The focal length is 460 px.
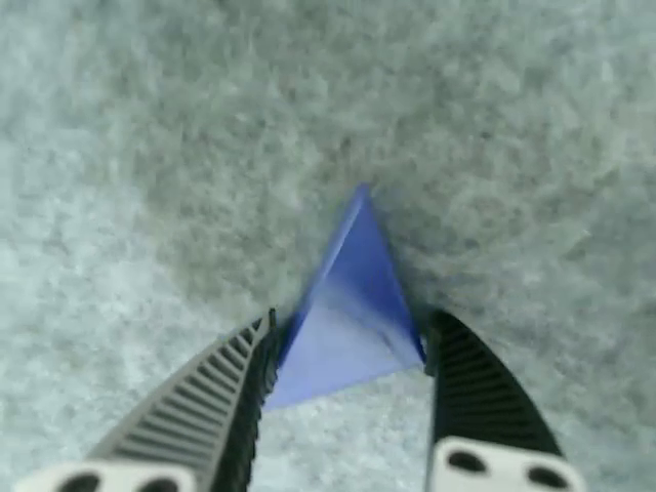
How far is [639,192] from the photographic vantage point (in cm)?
10.3

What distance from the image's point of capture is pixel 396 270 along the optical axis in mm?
109

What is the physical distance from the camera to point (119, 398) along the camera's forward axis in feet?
0.395

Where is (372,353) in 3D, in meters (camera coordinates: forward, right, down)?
(0.113, 0.013, 0.027)

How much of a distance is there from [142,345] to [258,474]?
5.2cm

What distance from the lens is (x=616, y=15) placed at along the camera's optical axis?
91mm

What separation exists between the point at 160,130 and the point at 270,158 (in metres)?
0.023

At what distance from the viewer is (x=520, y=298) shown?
113 mm

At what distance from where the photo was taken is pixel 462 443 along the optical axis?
0.240 feet

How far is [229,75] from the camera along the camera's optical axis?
0.094m

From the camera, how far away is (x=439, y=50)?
9.3 centimetres

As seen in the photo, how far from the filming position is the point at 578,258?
0.357ft

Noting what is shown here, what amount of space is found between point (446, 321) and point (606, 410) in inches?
2.33

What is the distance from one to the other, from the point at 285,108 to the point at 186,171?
25 millimetres

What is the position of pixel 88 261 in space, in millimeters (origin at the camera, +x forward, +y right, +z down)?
(107, -52, 5)

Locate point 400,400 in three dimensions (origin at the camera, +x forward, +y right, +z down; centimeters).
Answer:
(12.4, 2.2, 4.3)

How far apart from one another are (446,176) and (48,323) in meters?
0.099

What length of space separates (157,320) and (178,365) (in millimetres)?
14
